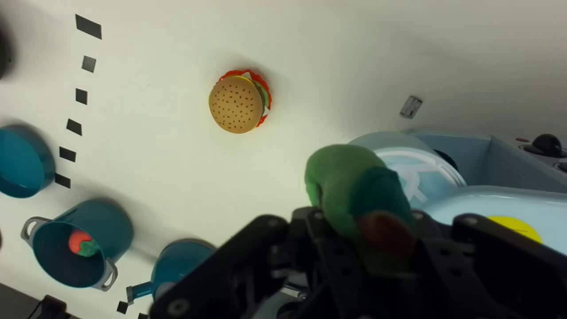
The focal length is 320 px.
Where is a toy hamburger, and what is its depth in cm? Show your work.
Pixel: (239, 98)
Endpoints: (223, 129), (256, 74)
Size in pixels = sqrt((256 - 223)^2 + (129 - 74)^2) = 64 px
Physical size: about 8.2 cm
Depth = focal length * physical size / size in pixels = 320 * 8.2 / 64 = 41.0 cm
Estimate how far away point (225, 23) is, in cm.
40.6
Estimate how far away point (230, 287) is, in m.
0.093
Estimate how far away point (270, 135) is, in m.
0.447
